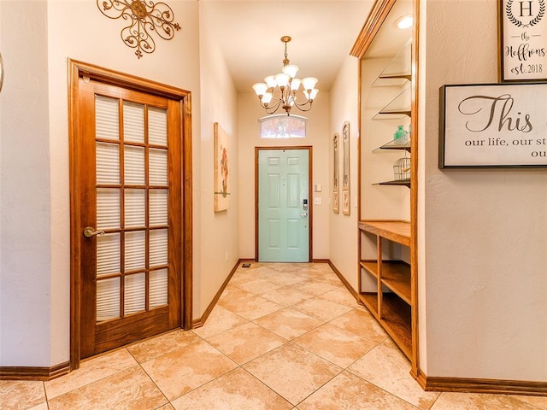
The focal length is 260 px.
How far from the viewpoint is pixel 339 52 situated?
3.34 meters

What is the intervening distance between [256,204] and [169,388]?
3.38m

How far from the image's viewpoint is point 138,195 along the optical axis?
212 centimetres

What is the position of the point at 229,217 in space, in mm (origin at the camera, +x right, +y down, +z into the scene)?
(-652, 183, 3803)

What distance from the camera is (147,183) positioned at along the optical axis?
84.4 inches

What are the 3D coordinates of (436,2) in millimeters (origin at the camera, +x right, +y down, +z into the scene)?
(947, -1181, 1494)

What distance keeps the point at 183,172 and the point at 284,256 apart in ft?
9.59

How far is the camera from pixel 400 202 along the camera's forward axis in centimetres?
283

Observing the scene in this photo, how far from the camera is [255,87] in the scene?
2.91 m

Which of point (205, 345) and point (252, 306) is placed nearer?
point (205, 345)

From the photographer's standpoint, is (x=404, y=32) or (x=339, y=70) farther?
(x=339, y=70)

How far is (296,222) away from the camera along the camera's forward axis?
472 centimetres

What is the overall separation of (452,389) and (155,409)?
5.61 feet

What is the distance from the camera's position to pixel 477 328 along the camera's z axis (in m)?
1.53

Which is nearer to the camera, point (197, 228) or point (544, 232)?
point (544, 232)

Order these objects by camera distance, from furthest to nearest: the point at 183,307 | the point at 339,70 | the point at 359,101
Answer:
the point at 339,70 > the point at 359,101 > the point at 183,307

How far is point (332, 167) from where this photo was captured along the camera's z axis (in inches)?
171

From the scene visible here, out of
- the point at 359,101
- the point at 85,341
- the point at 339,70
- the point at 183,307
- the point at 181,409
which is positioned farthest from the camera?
the point at 339,70

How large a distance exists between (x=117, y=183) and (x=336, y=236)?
3103 mm

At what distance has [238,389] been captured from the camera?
5.08 feet

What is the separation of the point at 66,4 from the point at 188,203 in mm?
1545

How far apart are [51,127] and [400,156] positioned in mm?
3051

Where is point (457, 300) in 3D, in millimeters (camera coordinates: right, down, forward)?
(1101, 570, 1535)
